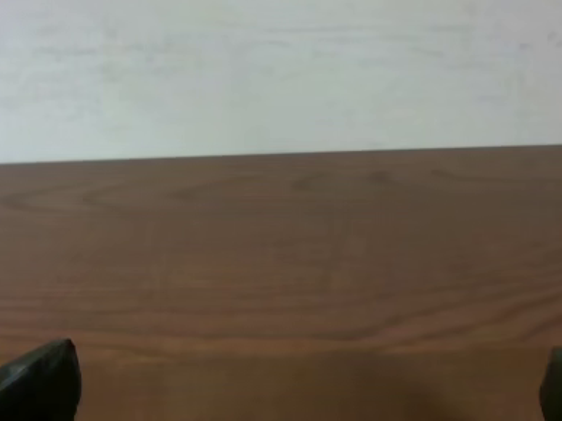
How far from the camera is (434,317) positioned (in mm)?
345

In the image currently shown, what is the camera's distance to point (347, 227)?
45.8 cm

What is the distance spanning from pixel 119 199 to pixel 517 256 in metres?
0.413

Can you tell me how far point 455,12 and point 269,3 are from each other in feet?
0.694

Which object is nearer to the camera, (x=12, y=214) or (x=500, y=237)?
(x=500, y=237)

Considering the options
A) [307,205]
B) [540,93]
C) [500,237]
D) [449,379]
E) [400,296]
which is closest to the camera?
[449,379]

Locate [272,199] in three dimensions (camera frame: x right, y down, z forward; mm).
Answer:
(-8, -12, 516)

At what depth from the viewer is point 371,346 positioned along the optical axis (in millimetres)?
325

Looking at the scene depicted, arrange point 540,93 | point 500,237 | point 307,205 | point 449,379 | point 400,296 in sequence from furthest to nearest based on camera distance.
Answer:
1. point 540,93
2. point 307,205
3. point 500,237
4. point 400,296
5. point 449,379

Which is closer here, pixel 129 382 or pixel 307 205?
pixel 129 382

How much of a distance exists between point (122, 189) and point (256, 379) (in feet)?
1.075

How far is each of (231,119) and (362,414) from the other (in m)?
0.410

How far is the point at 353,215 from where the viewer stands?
47.6 centimetres

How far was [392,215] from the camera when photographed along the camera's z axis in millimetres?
472

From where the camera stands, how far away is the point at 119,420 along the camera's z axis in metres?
0.289

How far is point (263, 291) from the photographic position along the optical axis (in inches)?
15.08

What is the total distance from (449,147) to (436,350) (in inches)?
14.13

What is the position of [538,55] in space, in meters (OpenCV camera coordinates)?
(0.309, -0.186, 0.543)

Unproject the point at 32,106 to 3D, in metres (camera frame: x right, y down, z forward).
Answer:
(-0.304, -0.128, 0.597)

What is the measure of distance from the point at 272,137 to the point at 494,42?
290mm

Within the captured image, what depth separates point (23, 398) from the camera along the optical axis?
0.079 meters

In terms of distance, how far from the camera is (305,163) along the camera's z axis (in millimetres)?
591

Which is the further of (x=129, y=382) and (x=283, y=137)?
(x=283, y=137)
